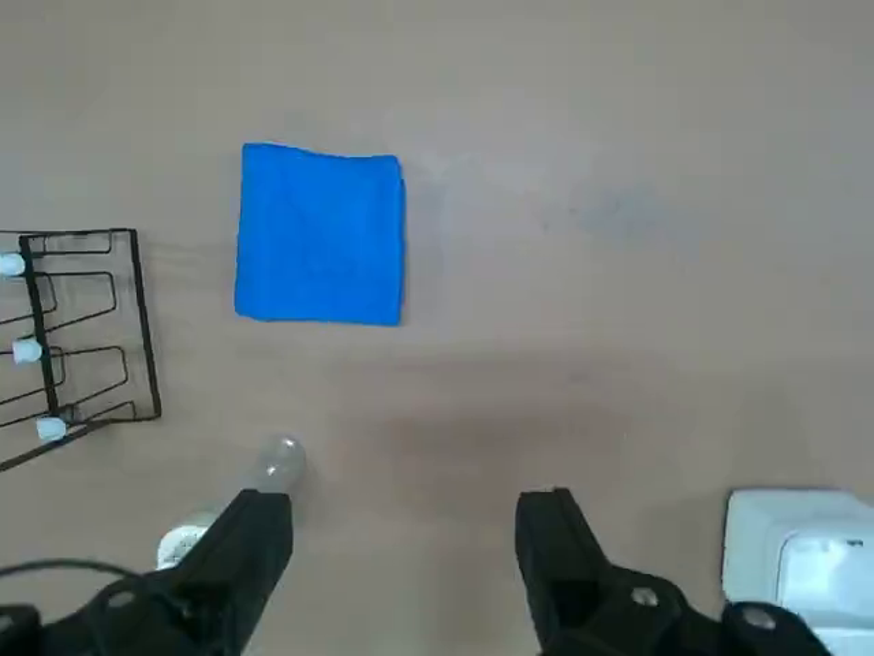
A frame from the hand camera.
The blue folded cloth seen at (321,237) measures 19 cm across.
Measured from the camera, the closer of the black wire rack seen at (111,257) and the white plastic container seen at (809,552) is the white plastic container.
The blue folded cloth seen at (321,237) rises 2 cm from the table.
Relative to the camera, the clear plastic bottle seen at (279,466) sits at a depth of 61 cm.
